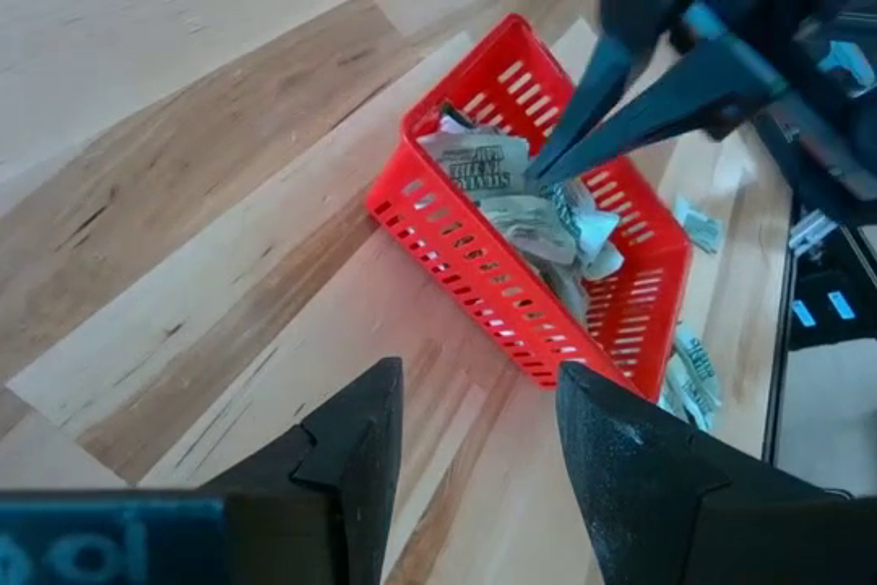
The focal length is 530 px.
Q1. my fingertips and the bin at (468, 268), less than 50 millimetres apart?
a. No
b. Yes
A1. a

